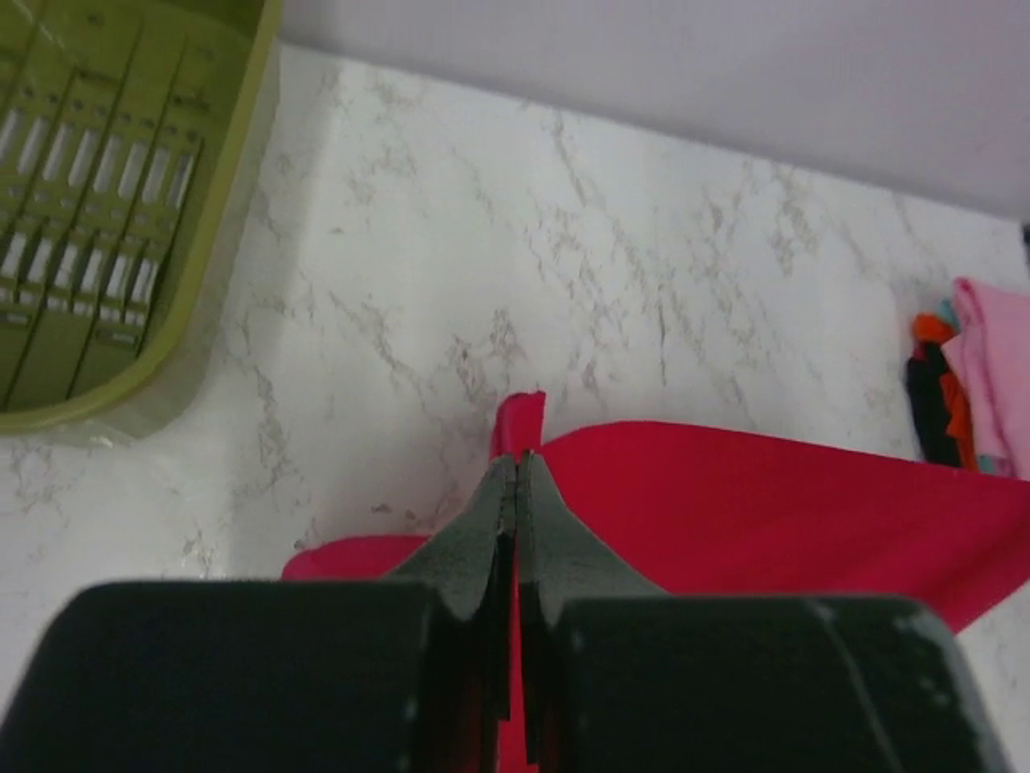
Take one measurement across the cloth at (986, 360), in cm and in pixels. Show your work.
Actual size ≈ 16.7 cm
Edge pixels: (986, 285), (986, 454)
Apparent size = 454 − 285 = 169 px
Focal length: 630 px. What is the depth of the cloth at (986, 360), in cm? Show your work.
Distance from the camera = focal length × actual size / apparent size = 630 × 16.7 / 169 = 62.3 cm
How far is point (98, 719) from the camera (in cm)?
3.0
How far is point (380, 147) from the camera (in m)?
0.55
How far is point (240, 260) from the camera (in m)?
0.49
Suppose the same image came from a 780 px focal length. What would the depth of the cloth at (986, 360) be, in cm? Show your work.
Distance from the camera = focal length × actual size / apparent size = 780 × 16.7 / 169 = 77.1 cm
